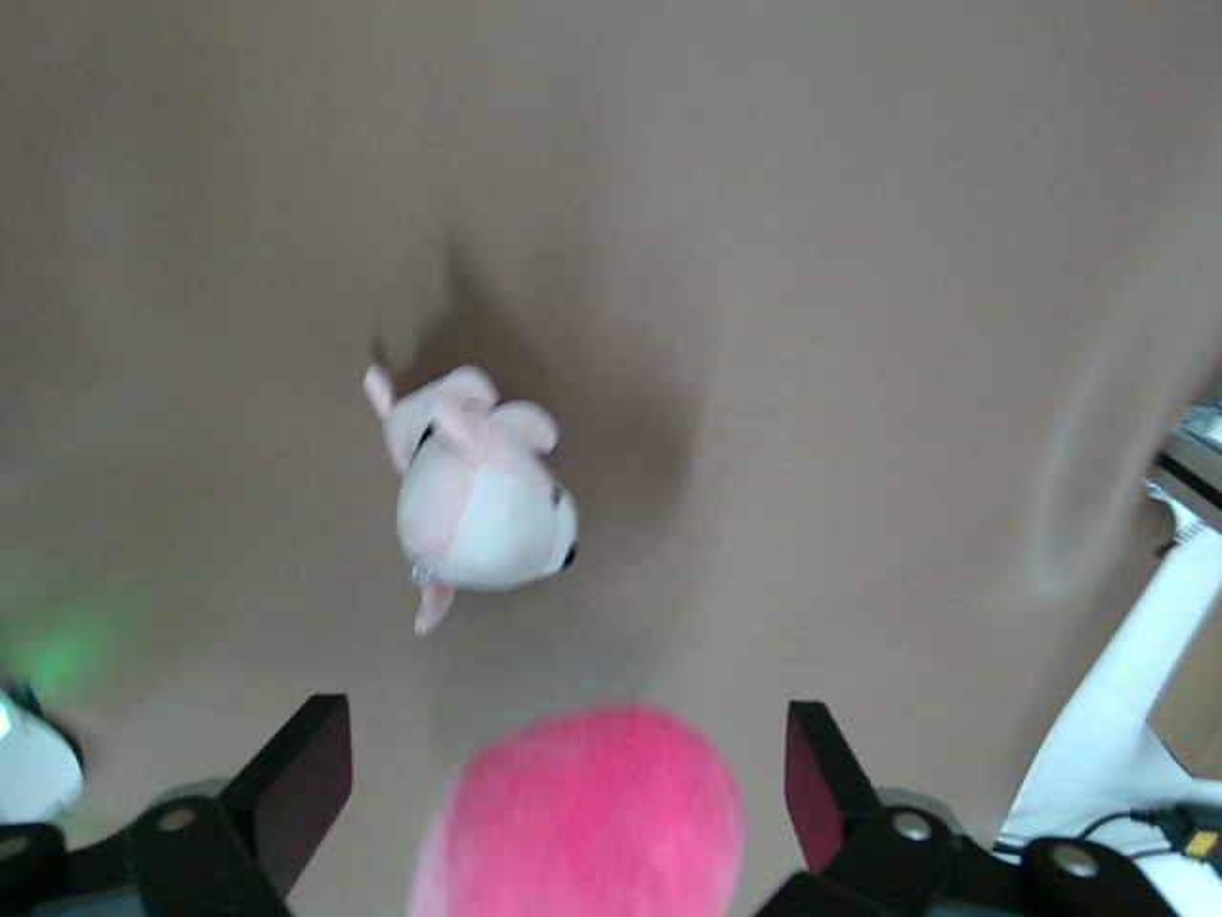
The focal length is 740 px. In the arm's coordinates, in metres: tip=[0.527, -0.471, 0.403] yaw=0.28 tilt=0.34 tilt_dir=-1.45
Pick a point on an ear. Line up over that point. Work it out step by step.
Ear: pixel (524, 421)
Going straight down, the gripper lands at: (630, 322)
Error right in the picture ~ -0.077 m
Error up in the picture ~ -0.064 m
Picture right, in the arm's axes = (cos(yaw), sin(yaw)) = (cos(0.28), sin(0.28)) = (0.961, 0.276)
Picture up, in the arm's axes = (-sin(yaw), cos(yaw)) = (-0.276, 0.961)
Move = error right * picture right + error up * picture up = -0.077 * (0.961, 0.276) + (-0.064) * (-0.276, 0.961) = (-0.056, -0.083) m
Target = tip + move = (0.527, -0.471) + (-0.056, -0.083) = (0.471, -0.554) m
Length of the move = sqrt((-0.056)**2 + (-0.083)**2) = 0.100 m
Lined up already (within 0.02 m)? 0.100 >= 0.02, so no
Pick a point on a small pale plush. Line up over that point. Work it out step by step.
Small pale plush: pixel (485, 516)
Going straight down, the gripper lands at: (630, 322)
Error right in the picture ~ -0.084 m
Error up in the picture ~ -0.085 m
Picture right, in the arm's axes = (cos(yaw), sin(yaw)) = (cos(0.28), sin(0.28)) = (0.961, 0.276)
Picture up, in the arm's axes = (-sin(yaw), cos(yaw)) = (-0.276, 0.961)
Move = error right * picture right + error up * picture up = -0.084 * (0.961, 0.276) + (-0.085) * (-0.276, 0.961) = (-0.057, -0.105) m
Target = tip + move = (0.527, -0.471) + (-0.057, -0.105) = (0.470, -0.576) m
Length of the move = sqrt((-0.057)**2 + (-0.105)**2) = 0.119 m
Lined up already (within 0.02 m)? 0.119 >= 0.02, so no
